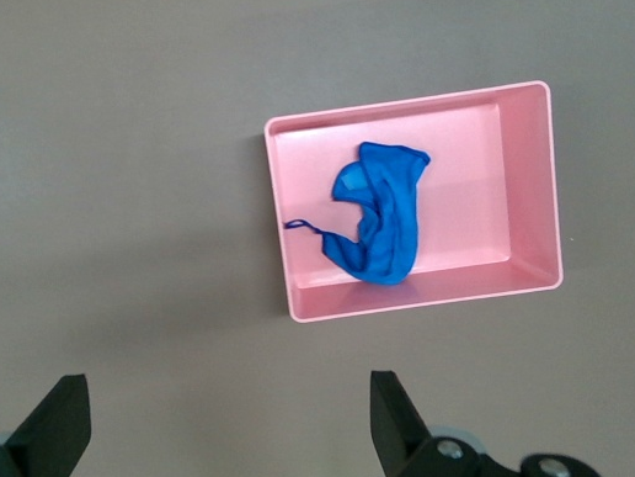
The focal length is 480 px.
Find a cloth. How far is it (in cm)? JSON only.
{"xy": [382, 220], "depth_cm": 61.6}
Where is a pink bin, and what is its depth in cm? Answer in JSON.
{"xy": [412, 302], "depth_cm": 57.4}
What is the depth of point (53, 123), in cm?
64.2
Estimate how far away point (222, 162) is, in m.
0.64
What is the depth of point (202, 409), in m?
0.69
